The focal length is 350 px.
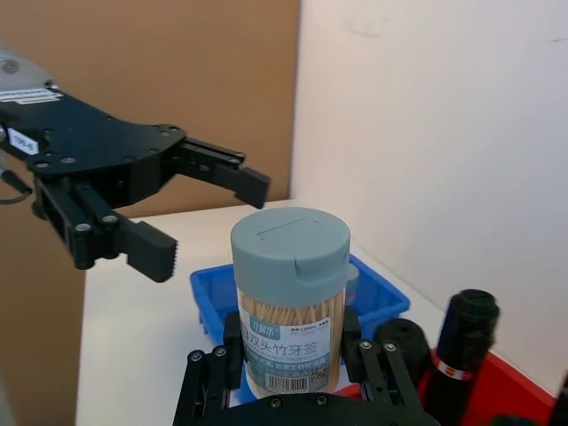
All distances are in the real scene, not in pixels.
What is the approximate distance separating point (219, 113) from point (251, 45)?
0.518ft

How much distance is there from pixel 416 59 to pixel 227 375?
1.705 feet

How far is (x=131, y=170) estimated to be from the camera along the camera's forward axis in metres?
0.164

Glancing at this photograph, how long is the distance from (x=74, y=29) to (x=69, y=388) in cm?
82.2

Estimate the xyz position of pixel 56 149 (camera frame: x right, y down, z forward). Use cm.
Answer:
(-10.0, -2.8, 15.4)

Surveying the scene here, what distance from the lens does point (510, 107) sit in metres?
0.402

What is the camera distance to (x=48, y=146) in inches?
6.41

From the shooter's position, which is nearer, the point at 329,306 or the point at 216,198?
the point at 329,306

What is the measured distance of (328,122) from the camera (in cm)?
72.9

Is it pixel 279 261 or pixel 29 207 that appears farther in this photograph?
pixel 29 207

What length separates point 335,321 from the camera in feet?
0.461

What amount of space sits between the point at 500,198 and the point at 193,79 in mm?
603

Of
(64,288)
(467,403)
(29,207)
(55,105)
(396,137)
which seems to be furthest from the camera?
(64,288)

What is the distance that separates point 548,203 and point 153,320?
1.659ft

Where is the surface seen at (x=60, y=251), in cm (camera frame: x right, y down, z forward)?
(-46.2, 8.0, 72.2)

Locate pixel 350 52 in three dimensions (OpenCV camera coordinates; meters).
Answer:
(0.123, -0.293, 0.633)

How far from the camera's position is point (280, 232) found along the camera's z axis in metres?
0.133

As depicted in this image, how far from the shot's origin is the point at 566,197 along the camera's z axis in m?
0.365

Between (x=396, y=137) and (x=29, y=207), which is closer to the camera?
(x=396, y=137)

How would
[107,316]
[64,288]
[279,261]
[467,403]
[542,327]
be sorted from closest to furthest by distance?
[279,261] < [467,403] < [542,327] < [107,316] < [64,288]

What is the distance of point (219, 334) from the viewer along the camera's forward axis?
1.202ft

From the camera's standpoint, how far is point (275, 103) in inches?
32.21
